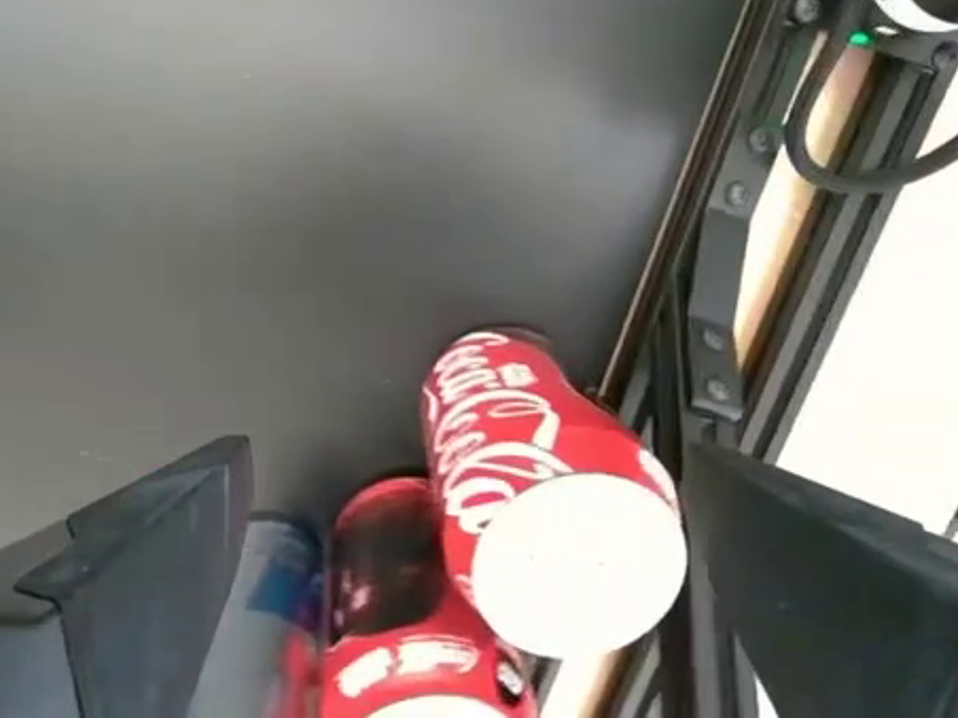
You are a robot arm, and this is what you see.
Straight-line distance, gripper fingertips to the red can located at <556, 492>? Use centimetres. 6.8 centimetres.
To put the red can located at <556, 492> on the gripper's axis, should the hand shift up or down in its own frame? Down.
